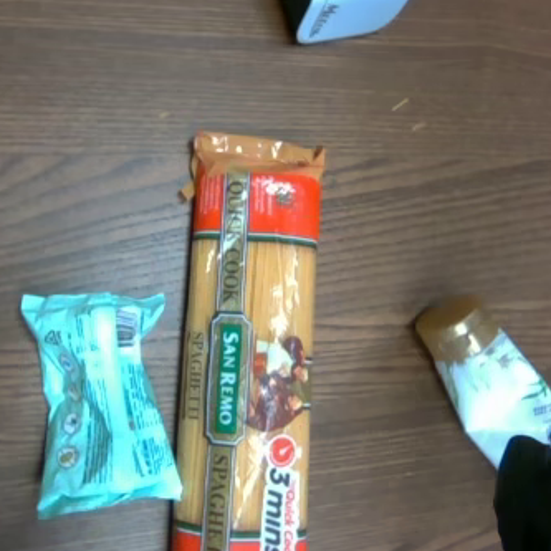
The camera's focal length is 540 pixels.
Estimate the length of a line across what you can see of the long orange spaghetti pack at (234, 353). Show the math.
Real size ≈ 8.1 cm
Endpoints: (184, 352), (312, 357)
Size in the image = √((312 − 184)² + (357 − 352)²) = 128 px
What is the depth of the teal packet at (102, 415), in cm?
31.3
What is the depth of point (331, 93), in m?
0.412
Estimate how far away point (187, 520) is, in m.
0.319
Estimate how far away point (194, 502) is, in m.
0.320
